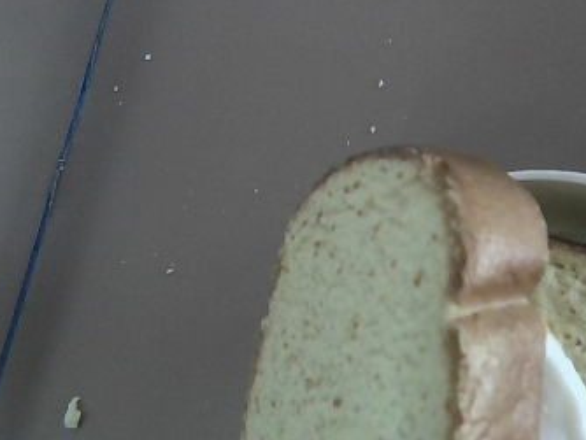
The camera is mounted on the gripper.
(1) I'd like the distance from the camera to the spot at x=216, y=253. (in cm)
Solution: 38.2
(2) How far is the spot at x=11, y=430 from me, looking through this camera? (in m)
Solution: 0.498
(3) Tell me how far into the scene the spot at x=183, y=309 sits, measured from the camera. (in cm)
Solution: 39.3
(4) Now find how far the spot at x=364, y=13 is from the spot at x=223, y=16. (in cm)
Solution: 10.9
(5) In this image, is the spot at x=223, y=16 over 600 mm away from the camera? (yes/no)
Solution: No.
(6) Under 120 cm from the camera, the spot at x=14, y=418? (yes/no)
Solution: Yes.
